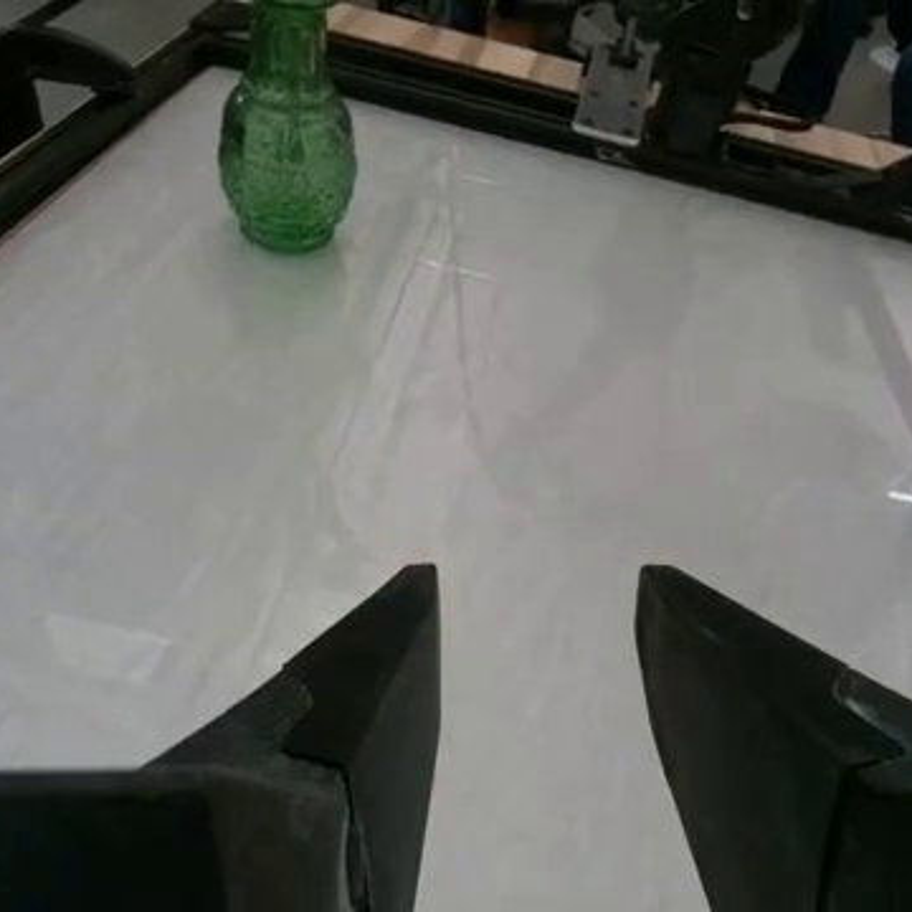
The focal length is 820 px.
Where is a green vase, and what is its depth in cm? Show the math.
Location: (285, 127)
Edges: (224, 125), (350, 125)
Size in pixels = 350 - 224 = 126 px
Actual size ~ 6.5 cm
Distance = focal length * actual size / size in pixels = 820 * 6.5 / 126 = 42.3 cm
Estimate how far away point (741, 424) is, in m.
0.429
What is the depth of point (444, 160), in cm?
57.0
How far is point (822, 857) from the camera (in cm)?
6.2
